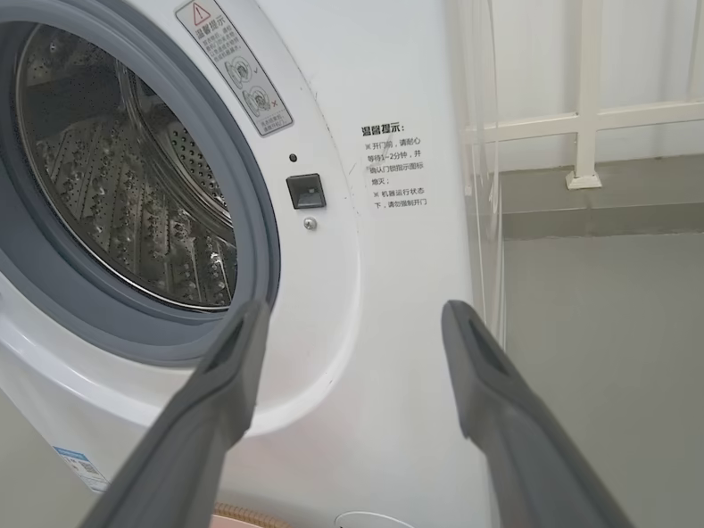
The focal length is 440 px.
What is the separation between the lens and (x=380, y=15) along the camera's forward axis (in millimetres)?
177

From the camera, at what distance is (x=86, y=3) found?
22.2cm

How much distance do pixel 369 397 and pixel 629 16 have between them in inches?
34.37

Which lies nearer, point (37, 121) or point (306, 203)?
point (306, 203)

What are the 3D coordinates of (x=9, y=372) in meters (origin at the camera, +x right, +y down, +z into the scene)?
(-0.378, 0.121, 0.467)

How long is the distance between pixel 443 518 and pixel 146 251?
1.523 ft

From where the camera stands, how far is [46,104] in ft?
1.356

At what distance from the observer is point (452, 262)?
0.232 meters

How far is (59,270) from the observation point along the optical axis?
407mm

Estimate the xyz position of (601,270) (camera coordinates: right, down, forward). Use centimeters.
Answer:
(46.8, 1.4, 81.9)

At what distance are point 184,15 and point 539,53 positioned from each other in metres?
0.778

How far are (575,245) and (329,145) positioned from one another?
82.3 centimetres

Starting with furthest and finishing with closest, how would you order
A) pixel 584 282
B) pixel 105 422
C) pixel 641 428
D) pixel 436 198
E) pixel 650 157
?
pixel 650 157, pixel 584 282, pixel 641 428, pixel 105 422, pixel 436 198

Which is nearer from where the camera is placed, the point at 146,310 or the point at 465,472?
the point at 465,472

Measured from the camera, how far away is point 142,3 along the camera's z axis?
0.711ft

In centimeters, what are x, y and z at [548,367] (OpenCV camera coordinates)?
(28.9, 15.4, 64.8)

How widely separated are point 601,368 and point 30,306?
712 millimetres

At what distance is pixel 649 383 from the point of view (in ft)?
1.954

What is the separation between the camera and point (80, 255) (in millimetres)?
435

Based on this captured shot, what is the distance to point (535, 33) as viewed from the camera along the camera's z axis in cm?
78.1

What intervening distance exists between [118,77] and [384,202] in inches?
19.24

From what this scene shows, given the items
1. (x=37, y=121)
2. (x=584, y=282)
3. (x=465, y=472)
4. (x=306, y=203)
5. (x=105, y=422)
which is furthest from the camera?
(x=584, y=282)

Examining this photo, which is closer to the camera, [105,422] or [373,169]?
[373,169]
